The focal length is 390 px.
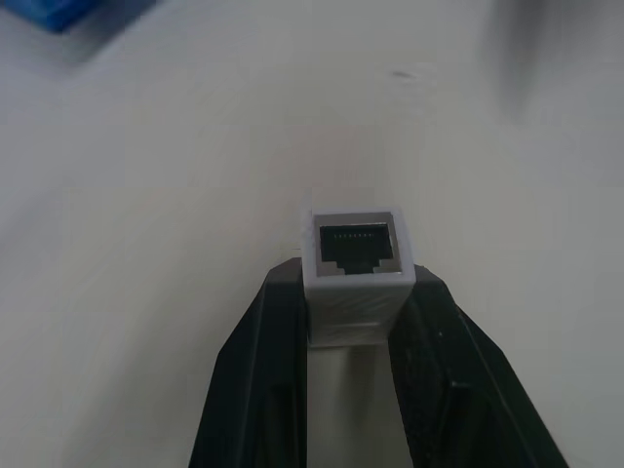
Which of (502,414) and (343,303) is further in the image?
(343,303)

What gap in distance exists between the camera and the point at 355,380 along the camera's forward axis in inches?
3.61

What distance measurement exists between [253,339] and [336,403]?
35mm

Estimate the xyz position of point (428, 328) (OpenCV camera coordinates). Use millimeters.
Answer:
(20, 16, 67)

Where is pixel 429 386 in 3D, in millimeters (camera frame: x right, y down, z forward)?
(20, 25, 64)

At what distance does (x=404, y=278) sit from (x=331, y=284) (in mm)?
14

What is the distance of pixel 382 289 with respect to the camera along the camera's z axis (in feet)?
0.241

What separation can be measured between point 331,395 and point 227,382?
0.122 feet

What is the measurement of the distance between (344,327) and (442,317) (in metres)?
0.024

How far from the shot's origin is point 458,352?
0.206ft

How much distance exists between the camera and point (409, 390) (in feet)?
0.239

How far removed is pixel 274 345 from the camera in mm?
64

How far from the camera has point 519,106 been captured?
0.143m

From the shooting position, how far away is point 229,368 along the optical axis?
0.205ft

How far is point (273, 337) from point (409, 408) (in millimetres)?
31

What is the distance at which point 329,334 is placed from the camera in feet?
0.290

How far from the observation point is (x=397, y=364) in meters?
0.081

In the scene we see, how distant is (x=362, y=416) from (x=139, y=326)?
0.192ft

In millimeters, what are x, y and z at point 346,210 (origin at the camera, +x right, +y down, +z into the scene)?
(7, -5, 78)
